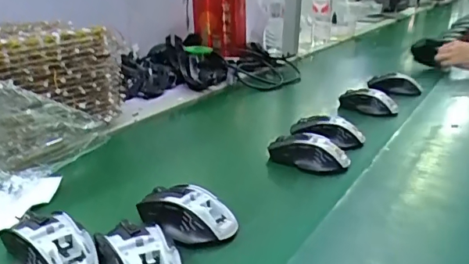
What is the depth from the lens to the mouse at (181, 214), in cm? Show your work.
Edge pixels: (151, 191), (230, 238)
Physical size parallel to the image plane: about 9.8 cm
Size in the image = sqrt((230 - 151)^2 + (238 - 191)^2) = 92 px
Focal length: about 480 px
Distance from the camera = focal length * physical size / size in the image = 480 * 9.8 / 92 = 51.1 cm
